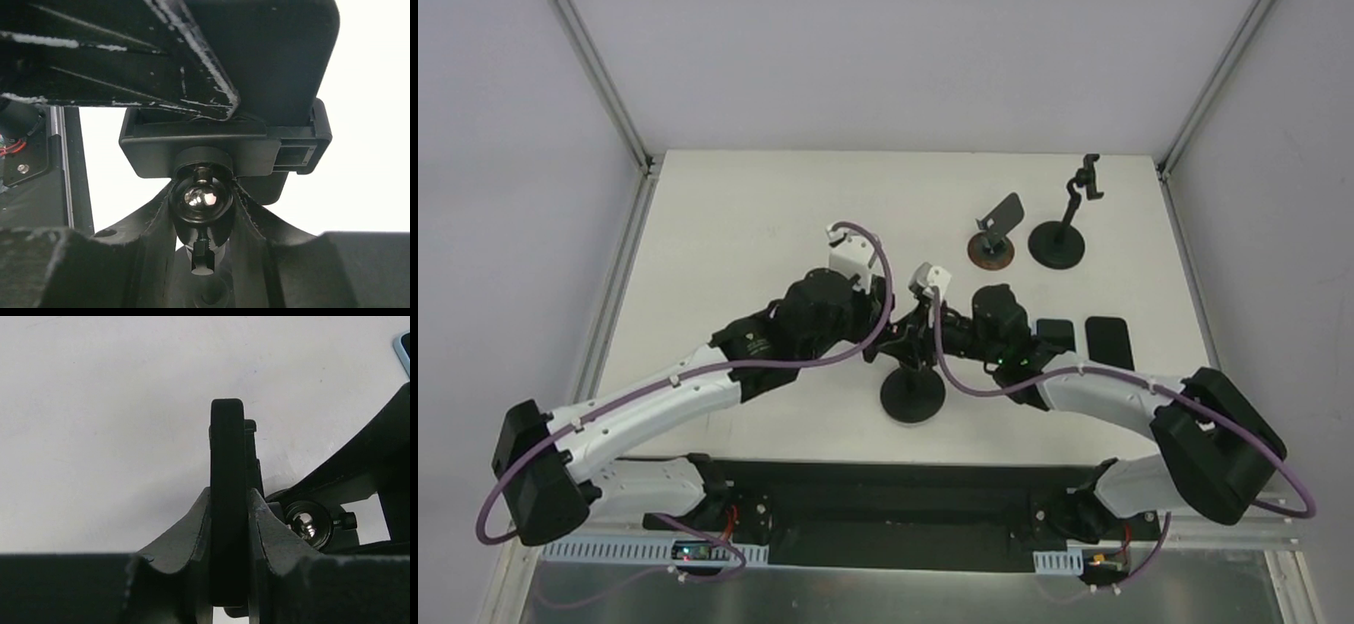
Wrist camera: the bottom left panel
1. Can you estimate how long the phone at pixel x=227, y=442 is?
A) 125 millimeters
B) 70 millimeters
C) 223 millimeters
B) 70 millimeters
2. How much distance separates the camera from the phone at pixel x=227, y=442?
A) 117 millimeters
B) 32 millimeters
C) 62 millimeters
A) 117 millimeters
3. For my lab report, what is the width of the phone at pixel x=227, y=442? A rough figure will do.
12 millimeters.
